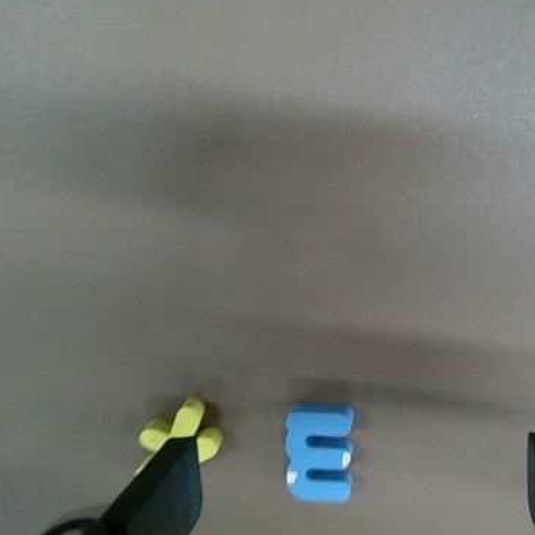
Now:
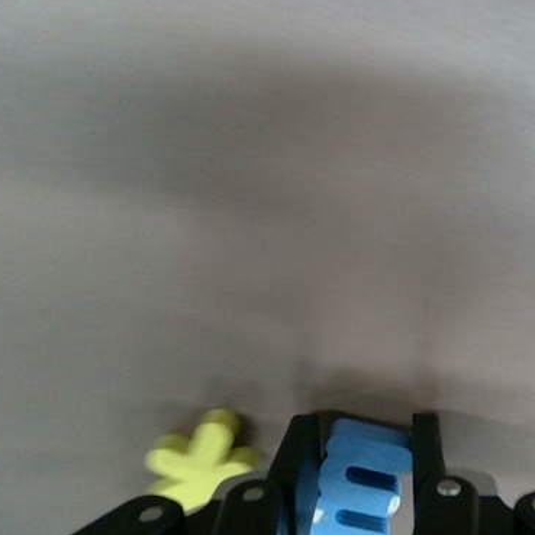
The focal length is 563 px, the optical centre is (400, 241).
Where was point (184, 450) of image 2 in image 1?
[168, 430]
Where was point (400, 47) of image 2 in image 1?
[308, 126]
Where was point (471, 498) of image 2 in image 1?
on the gripper
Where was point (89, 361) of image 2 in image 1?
[92, 365]
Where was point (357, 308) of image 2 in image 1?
[290, 315]
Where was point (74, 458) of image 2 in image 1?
[82, 442]
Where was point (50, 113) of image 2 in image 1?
[59, 183]
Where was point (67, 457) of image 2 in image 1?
[77, 441]
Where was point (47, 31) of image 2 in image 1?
[56, 125]
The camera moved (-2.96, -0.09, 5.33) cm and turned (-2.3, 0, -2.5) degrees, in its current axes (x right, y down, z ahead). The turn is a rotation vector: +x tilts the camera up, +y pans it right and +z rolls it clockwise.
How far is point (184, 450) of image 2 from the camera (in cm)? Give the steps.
Match in image 1: (168, 430)
Lens distortion: small
Without the rotation = (168, 430) rotated by (2.3, 0, 2.5) degrees = (163, 395)
Disparity in y = 395 - 450 = -55 px
Pixels from centre = 395 - 241 = 154 px
Depth = (focal length * move down - pixels from centre * move ahead) / disparity = (563 * (-0.09) - 154 * 5.33) / (-55) = (-50.67 - 820.82) / (-55) = -871.49 / (-55) = 15.8 cm
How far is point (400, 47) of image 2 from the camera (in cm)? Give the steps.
Match in image 1: (308, 126)
Lens distortion: small
Without the rotation = (308, 126) rotated by (2.3, 0, 2.5) degrees = (313, 98)
Disparity in x = 313 - 400 = -87 px
Pixels from centre = 313 - 400 = -87 px
Depth = (focal length * move right - pixels from centre * move ahead) / disparity = (563 * (-2.96) - (-87) * 5.33) / (-87) = (-1666.48 - (-463.71)) / (-87) = -1202.77 / (-87) = 13.8 cm
